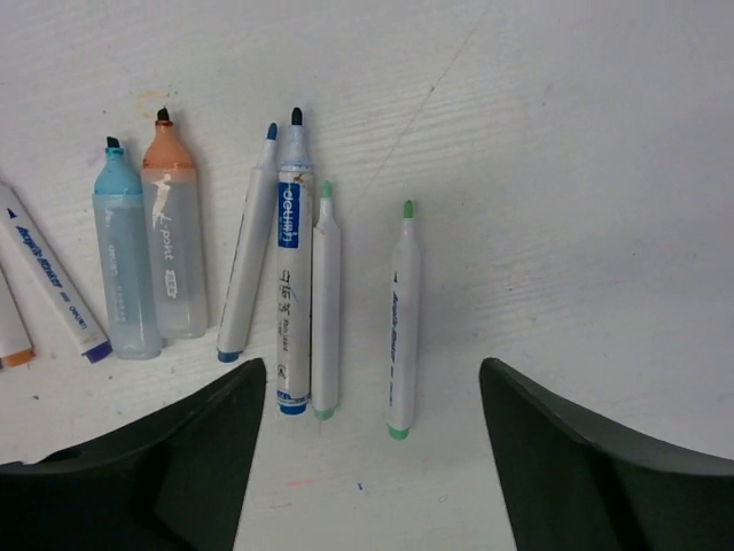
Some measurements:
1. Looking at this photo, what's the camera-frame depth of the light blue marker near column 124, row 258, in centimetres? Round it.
Looks like 20 centimetres.
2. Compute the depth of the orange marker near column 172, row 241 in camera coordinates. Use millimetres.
Estimated at 201 millimetres.
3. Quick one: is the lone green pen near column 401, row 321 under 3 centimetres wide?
yep
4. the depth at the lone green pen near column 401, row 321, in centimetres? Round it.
The camera is 21 centimetres from the lone green pen near column 401, row 321.
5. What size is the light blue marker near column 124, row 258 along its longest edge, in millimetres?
around 102 millimetres
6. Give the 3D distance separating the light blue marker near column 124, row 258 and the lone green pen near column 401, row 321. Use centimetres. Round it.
It's about 13 centimetres.
